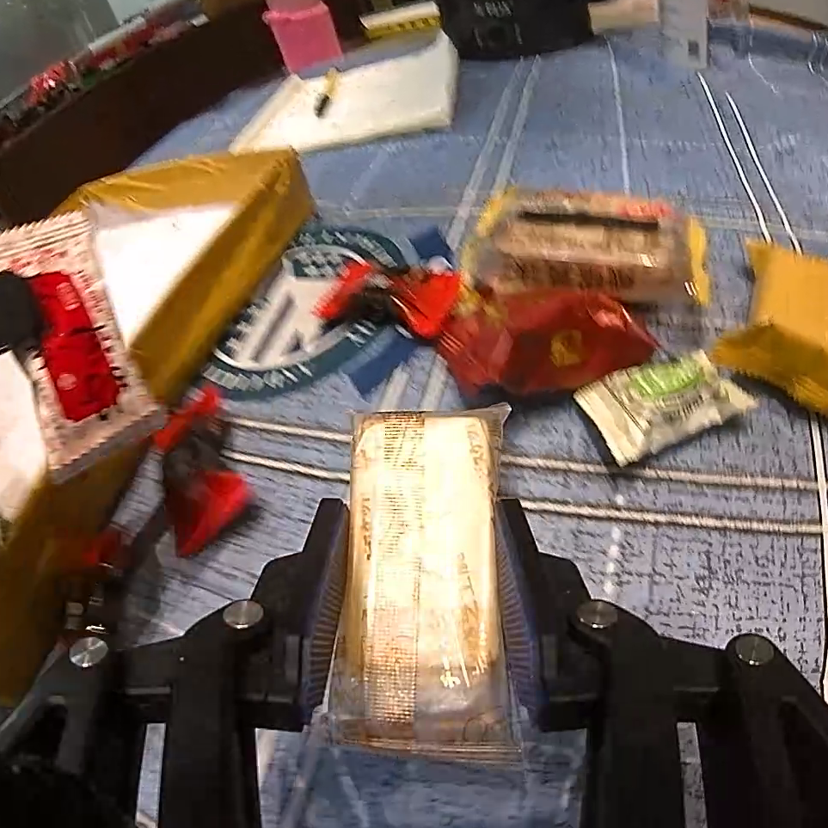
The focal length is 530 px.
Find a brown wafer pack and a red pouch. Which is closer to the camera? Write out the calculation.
Brown wafer pack: pixel (590, 244), depth ≈ 18.6 cm
Red pouch: pixel (547, 339), depth ≈ 15.7 cm
Compare the depths: 15.7 < 18.6
Answer: red pouch
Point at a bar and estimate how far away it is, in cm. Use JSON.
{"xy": [422, 571], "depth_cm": 10.9}
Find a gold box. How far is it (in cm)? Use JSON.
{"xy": [220, 279], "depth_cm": 23.1}
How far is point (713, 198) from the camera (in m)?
0.234
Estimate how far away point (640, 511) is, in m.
0.146
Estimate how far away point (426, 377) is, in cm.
19.8
